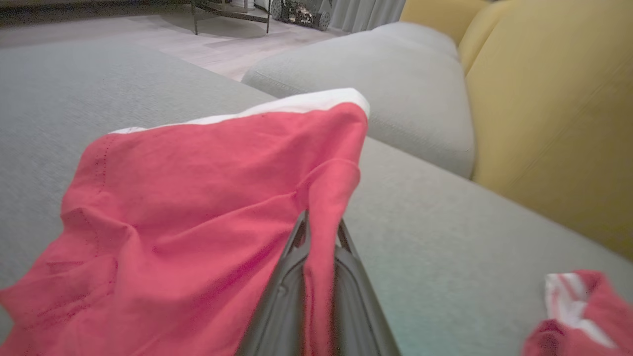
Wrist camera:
> From this vantage point, how far off is point (x=550, y=235)?
10.3in
> Could you check if point (x=530, y=241) is closer to the camera than 4in? (Y/N)
N
> Now find how far point (x=398, y=201) is from point (x=530, y=241).
5.7in
